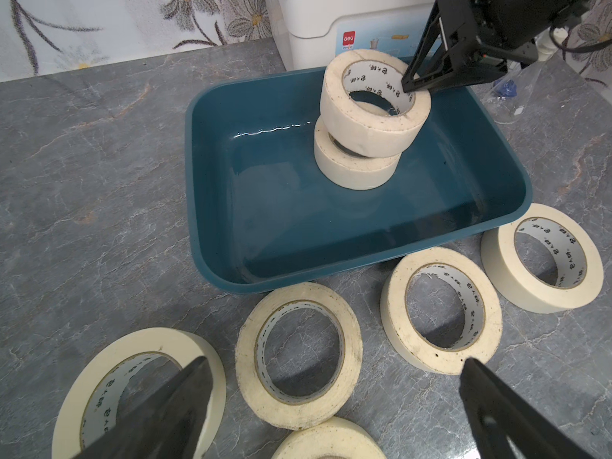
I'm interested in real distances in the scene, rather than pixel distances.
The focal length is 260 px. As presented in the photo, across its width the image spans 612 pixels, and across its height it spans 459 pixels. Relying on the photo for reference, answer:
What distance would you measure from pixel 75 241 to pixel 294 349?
0.276m

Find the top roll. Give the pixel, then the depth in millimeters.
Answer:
(368,119), 256 millimeters

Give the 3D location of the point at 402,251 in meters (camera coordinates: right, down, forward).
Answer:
(0.088, 0.018, 0.222)

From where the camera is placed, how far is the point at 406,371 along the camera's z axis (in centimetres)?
24.9

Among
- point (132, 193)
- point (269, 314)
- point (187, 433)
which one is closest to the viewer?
point (187, 433)

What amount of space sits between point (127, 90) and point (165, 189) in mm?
194

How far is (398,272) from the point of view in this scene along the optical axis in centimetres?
25.0

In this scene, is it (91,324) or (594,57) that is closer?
(91,324)

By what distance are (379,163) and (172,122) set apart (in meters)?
0.304

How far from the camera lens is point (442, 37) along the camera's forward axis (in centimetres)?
21.4

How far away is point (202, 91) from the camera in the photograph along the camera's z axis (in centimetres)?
30.9

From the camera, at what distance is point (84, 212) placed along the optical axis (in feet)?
1.104

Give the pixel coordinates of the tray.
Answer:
[297,222]

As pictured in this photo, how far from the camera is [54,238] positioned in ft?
1.065

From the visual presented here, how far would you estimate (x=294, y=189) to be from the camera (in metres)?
0.334

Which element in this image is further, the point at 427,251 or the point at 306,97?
the point at 306,97

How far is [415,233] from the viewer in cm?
30.4

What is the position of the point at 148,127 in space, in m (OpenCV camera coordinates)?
(-0.221, -0.136, 0.390)

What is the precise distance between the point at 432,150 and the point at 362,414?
324 millimetres
